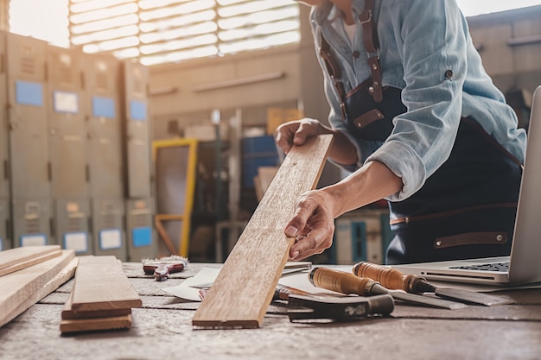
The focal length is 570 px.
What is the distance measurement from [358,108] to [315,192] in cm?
64

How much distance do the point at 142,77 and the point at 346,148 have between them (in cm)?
418

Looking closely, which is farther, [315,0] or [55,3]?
[55,3]

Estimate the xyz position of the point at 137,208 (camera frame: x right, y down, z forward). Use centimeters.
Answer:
(-131, 28, 557)

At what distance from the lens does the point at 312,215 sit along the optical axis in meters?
1.11

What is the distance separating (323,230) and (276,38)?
22.9 feet

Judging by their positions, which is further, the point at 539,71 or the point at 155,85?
the point at 155,85

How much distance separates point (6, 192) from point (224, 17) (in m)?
4.47

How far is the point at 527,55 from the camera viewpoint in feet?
20.4

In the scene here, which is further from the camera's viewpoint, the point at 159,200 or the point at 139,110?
the point at 159,200

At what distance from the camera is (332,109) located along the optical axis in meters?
1.86

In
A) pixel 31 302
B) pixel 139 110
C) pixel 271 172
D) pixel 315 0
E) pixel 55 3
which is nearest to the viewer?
pixel 31 302

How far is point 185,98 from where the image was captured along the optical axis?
855 centimetres

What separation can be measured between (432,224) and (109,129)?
13.8 ft

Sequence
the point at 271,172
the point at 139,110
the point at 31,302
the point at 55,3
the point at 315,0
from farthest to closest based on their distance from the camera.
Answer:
1. the point at 55,3
2. the point at 271,172
3. the point at 139,110
4. the point at 315,0
5. the point at 31,302

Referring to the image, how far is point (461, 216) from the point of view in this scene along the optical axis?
1.60 m

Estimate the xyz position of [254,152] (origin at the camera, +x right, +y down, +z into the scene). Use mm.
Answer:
(-201, -349, 7125)

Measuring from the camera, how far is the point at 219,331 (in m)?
0.81

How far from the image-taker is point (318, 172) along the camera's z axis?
138cm

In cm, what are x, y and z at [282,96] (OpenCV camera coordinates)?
(16, -114, 770)

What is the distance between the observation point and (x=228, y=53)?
26.8ft

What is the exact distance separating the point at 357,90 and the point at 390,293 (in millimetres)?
784

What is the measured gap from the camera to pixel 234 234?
6965mm
